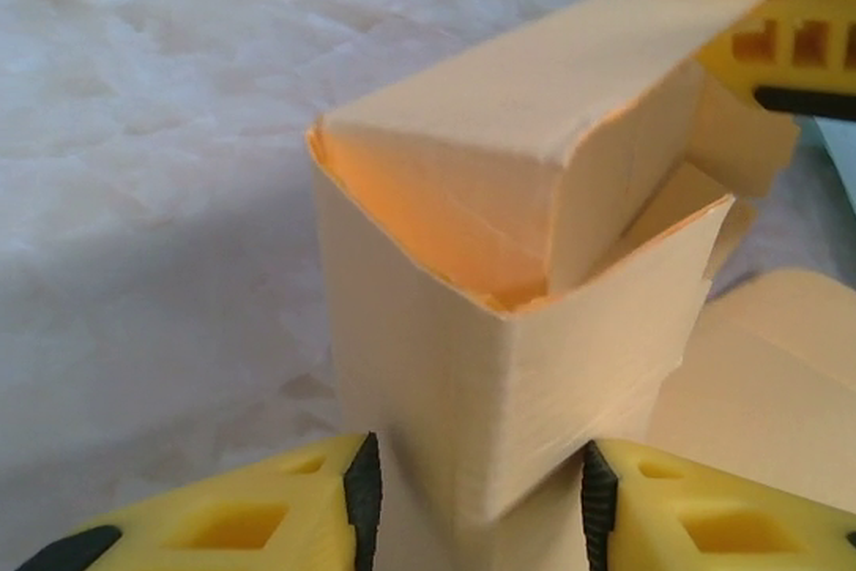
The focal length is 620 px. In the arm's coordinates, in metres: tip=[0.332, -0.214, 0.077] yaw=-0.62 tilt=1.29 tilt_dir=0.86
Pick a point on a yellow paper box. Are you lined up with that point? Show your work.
Yellow paper box: pixel (503, 250)
Going straight down, the gripper lands at: (481, 466)
Error right in the image ≈ -0.009 m (measured in the arm's xy plane; from this camera angle, the point appears right of the landing spot)
Error up in the image ≈ 0.009 m
Image right, in the arm's axes = (cos(yaw), sin(yaw)) = (cos(-0.62), sin(-0.62)) = (0.814, -0.581)
Image up, in the arm's axes = (-sin(yaw), cos(yaw)) = (0.581, 0.814)
Move = error right × image right + error up × image up = -0.009 × (0.814, -0.581) + 0.009 × (0.581, 0.814) = (-0.002, 0.013) m
New position = tip + move = (0.332, -0.214) + (-0.002, 0.013) = (0.330, -0.201) m
Length of the move = √((-0.002)² + 0.013²) = 0.013 m
Lined up (within 0.02 m)? 0.013 < 0.02, so yes
